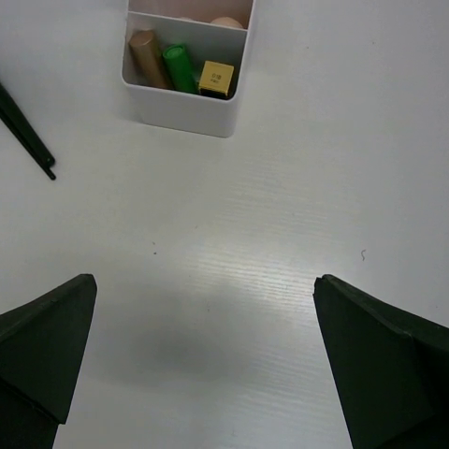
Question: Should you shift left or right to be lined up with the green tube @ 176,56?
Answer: Left for the green tube @ 176,56.

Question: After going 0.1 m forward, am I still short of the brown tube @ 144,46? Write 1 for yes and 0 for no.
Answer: 1

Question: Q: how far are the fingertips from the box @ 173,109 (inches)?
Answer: About 8.1 in.

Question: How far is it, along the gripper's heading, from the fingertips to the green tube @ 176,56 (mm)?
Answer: Roughly 213 mm.

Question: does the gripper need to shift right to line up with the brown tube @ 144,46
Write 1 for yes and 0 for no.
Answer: 0

